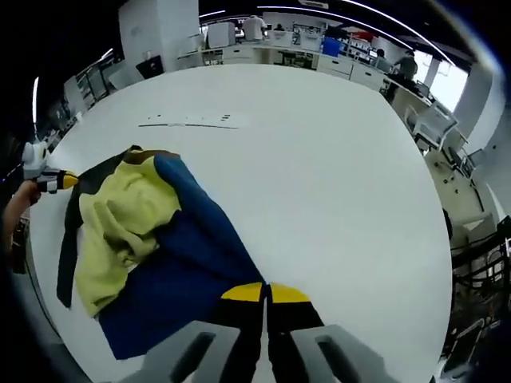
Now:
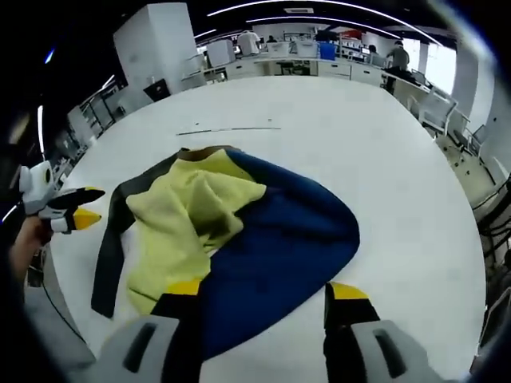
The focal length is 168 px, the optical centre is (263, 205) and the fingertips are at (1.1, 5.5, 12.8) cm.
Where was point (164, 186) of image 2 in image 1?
[108, 188]
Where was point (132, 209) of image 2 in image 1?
[80, 211]
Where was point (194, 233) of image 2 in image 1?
[109, 250]
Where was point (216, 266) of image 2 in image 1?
[131, 282]
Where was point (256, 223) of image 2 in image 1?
[165, 246]
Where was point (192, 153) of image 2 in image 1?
[133, 155]
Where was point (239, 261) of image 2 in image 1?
[147, 281]
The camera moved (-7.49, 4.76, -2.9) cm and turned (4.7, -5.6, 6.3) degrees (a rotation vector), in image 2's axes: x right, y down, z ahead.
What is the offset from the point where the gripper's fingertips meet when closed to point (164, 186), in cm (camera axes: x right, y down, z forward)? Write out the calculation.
Match in image 1: (108, 188)
Lens distortion: too large to triangulate
Depth by eye ~ 24.9 cm
Right of the camera ~ -17.0 cm
Down from the camera ~ -3.2 cm
Offset = (right, down, depth) - fingertips = (-17.0, -3.2, 24.9) - (1.1, 5.5, 12.8) = (-18.1, -8.7, 12.1) cm
Between the fingers? no
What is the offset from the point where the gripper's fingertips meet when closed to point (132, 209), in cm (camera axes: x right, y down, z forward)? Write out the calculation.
Match in image 1: (80, 211)
Lens distortion: too large to triangulate
Depth by eye ~ 19.8 cm
Right of the camera ~ -19.8 cm
Down from the camera ~ 0.7 cm
Offset = (right, down, depth) - fingertips = (-19.8, 0.7, 19.8) - (1.1, 5.5, 12.8) = (-20.9, -4.8, 7.0) cm
Between the fingers? no
